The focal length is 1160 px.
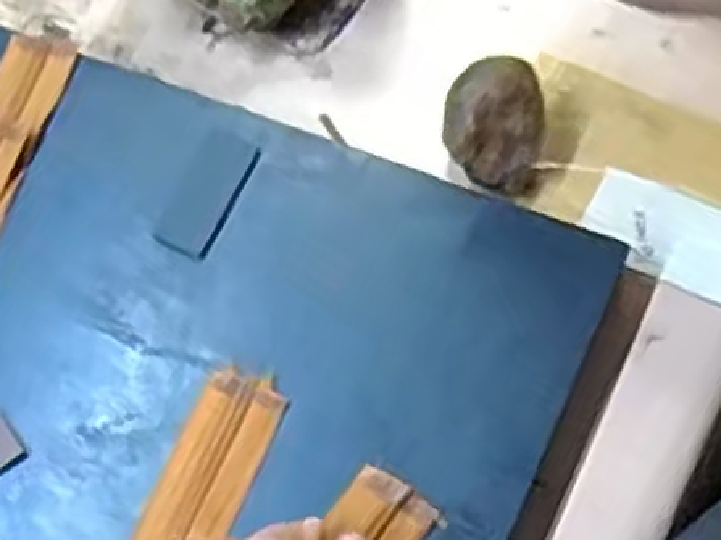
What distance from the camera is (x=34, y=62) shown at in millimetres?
460

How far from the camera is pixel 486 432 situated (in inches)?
15.54

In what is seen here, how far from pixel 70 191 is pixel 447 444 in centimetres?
17.0

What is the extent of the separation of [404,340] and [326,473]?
5.6 cm

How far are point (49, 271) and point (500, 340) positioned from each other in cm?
16.6

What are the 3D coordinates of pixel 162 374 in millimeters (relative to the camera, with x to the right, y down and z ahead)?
(-71, 37, 409)

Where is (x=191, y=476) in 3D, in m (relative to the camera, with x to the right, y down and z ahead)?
(-0.057, 0.070, 0.387)

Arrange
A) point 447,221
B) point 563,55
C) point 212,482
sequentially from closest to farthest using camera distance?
point 212,482, point 447,221, point 563,55

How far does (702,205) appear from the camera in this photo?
44.2 centimetres

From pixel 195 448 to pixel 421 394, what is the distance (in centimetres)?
8.0

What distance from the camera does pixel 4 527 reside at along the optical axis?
1.283ft

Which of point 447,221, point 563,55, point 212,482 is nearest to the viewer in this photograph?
point 212,482

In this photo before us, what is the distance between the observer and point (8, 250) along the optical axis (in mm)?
427

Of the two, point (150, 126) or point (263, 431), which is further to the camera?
point (150, 126)

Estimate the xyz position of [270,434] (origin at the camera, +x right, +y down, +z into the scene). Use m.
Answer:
(-0.031, 0.057, 0.395)

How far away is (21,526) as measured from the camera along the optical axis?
1.282 feet

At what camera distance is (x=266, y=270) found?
424 millimetres

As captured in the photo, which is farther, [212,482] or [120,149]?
[120,149]

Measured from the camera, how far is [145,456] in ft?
1.306

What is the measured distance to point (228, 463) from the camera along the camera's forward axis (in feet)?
1.275

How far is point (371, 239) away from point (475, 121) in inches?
2.27

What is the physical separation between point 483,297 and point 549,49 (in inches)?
4.70

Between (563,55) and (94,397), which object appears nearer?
(94,397)
